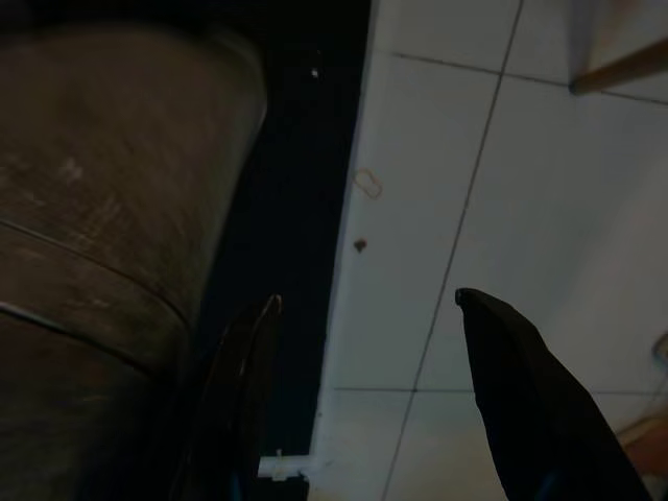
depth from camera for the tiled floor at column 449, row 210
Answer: 27.4 inches
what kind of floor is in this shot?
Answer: pale tiles with dark grout lines
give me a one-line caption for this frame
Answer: A dim wrist-cam view with dark gripper fingers pointing toward a thin orange loop and a small dark bit on the ground.
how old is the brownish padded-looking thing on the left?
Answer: Can't tell its age from a photo.
